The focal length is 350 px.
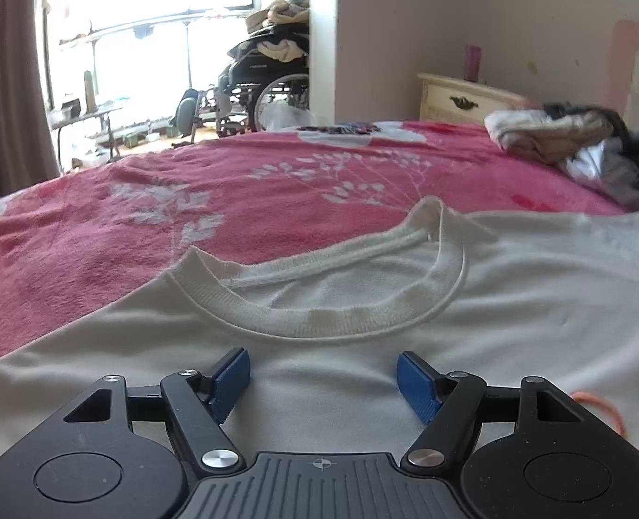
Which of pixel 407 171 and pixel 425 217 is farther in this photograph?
pixel 407 171

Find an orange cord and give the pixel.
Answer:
(601, 403)

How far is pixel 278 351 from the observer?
0.164 metres

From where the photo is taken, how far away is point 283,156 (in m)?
0.393

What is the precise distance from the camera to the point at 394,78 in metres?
1.375

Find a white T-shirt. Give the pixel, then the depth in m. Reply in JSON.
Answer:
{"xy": [530, 296], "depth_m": 0.197}

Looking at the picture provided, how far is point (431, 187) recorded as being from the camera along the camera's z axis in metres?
0.340

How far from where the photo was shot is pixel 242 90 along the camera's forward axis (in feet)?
5.594

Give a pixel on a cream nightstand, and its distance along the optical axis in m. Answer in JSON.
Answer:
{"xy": [456, 98], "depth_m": 1.189}

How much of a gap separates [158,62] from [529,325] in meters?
2.992

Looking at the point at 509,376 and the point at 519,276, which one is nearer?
the point at 509,376

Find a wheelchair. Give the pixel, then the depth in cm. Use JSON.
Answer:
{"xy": [266, 82], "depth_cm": 163.8}

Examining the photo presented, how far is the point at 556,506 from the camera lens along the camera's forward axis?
0.127 feet

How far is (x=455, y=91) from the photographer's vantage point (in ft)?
3.883

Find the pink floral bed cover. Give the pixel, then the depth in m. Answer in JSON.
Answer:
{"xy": [135, 213], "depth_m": 0.285}

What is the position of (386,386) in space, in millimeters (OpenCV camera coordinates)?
(30, 56, 144)

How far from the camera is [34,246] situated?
0.243m

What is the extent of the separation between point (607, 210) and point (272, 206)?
42.7cm

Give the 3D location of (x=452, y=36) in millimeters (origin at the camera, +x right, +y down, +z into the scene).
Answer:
(618, -1062, 1310)

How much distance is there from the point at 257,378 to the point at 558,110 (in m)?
0.677

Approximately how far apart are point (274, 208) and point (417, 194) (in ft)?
0.448

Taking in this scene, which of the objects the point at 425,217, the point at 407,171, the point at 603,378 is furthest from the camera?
the point at 407,171
